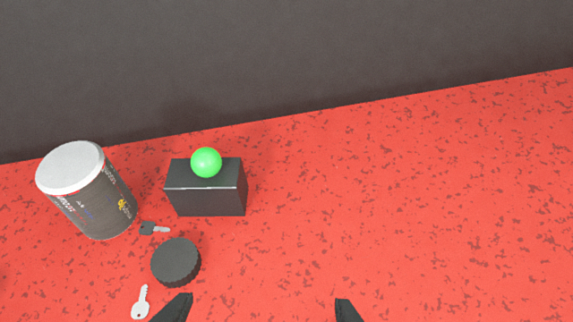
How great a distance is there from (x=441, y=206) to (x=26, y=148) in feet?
2.38

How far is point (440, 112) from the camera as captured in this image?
0.59m

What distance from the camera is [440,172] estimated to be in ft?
1.72

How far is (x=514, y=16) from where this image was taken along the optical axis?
2.276 ft

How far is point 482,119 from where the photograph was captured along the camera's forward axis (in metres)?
0.58

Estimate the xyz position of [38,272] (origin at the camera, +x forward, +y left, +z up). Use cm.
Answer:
(48.2, 29.5, -13.3)

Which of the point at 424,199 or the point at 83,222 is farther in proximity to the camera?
the point at 424,199

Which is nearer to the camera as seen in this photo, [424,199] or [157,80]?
[424,199]

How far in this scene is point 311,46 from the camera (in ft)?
2.22

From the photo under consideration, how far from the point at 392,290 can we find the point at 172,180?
0.904 feet

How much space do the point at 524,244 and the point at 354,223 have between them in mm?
190

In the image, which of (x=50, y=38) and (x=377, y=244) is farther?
(x=50, y=38)

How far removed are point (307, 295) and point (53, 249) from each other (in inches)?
12.55

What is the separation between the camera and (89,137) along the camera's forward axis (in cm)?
75.2

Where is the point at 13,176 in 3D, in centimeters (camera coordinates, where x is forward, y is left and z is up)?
(57.9, 39.1, -2.2)

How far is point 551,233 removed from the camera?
46.0 centimetres

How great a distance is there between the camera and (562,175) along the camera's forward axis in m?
0.51
